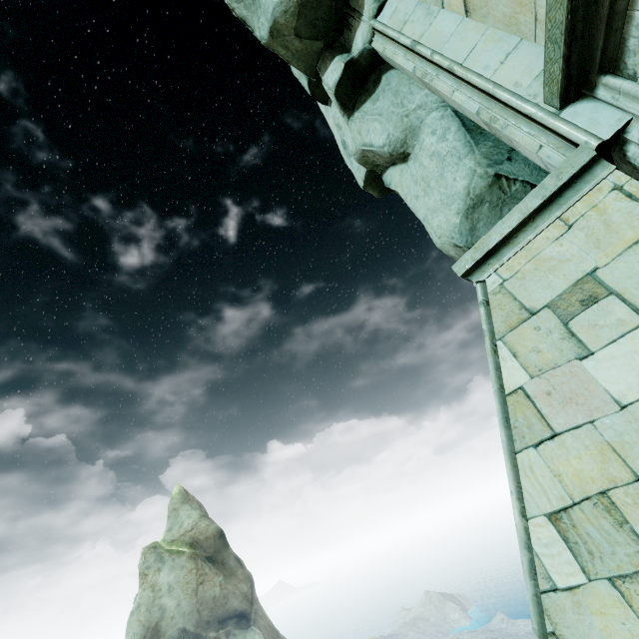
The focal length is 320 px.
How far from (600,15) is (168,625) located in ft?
148

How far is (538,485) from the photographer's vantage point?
247 cm

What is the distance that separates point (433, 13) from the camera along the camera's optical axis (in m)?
3.94

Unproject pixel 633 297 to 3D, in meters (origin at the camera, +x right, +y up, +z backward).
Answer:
(2.17, 0.16, -2.21)

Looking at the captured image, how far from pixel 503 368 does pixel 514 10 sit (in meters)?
3.26

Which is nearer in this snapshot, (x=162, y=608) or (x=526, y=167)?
(x=526, y=167)

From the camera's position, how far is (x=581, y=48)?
2275 mm

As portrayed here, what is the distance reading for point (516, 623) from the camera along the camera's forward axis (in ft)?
186

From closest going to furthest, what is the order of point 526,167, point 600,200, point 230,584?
point 600,200, point 526,167, point 230,584

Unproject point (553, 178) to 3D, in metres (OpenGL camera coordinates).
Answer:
(1.93, 1.16, -2.63)

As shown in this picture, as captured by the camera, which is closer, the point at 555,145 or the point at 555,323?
the point at 555,323

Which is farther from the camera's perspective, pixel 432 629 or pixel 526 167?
pixel 432 629

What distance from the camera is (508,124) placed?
313cm

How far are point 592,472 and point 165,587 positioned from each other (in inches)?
1733

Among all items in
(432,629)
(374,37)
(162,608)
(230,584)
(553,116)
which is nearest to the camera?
(553,116)

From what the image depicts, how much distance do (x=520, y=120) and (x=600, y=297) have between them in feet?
6.11

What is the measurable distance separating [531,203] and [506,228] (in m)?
0.26

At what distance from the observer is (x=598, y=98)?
96.1 inches

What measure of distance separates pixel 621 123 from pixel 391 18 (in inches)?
148

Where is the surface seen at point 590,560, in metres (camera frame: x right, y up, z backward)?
(1.85, -1.65, -2.18)

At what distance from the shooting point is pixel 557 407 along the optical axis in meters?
2.45

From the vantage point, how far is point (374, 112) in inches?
227

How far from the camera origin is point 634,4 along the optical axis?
1.96m
